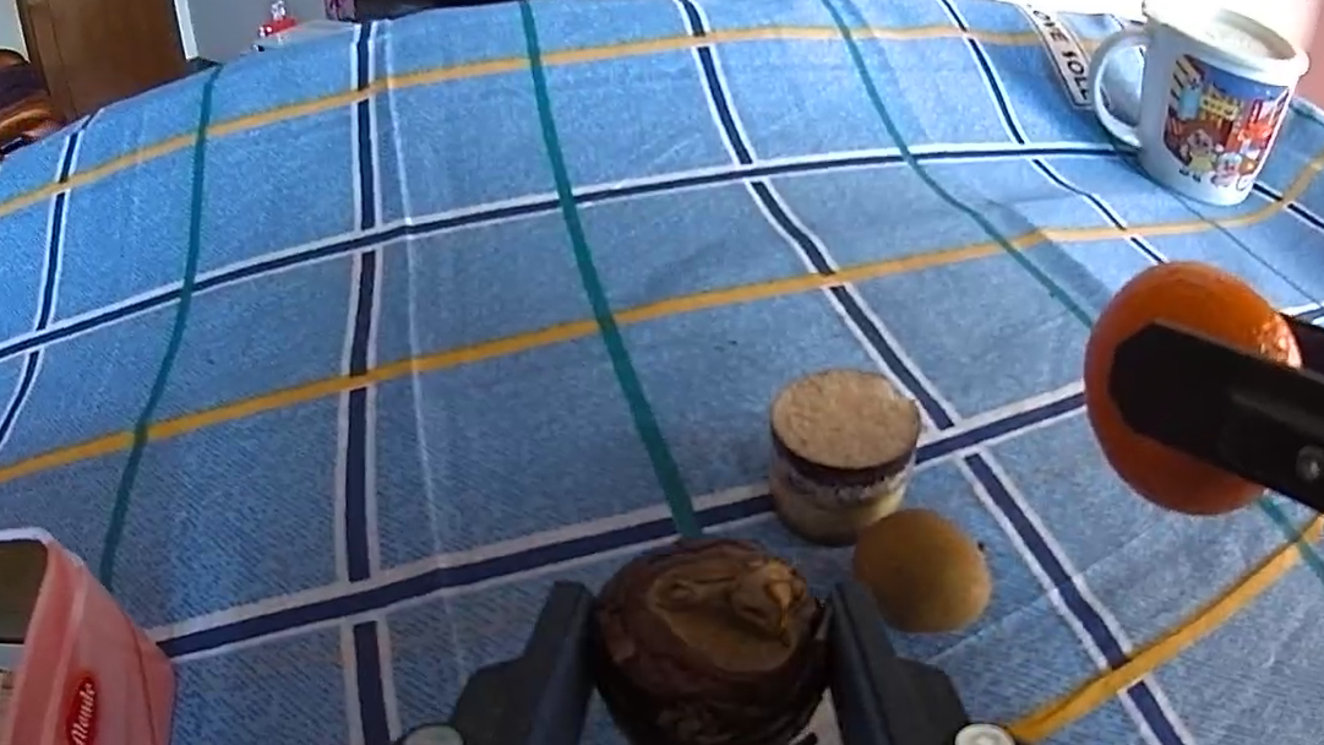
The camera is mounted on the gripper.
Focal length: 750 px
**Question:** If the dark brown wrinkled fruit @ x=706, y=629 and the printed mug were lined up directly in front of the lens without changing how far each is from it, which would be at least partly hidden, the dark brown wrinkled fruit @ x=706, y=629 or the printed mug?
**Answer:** the printed mug

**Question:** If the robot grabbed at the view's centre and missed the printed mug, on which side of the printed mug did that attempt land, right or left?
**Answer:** left

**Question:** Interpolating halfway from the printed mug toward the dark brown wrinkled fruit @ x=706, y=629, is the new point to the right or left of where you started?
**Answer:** left

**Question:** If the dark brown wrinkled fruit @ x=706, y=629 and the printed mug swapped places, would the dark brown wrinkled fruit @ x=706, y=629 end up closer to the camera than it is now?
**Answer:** no

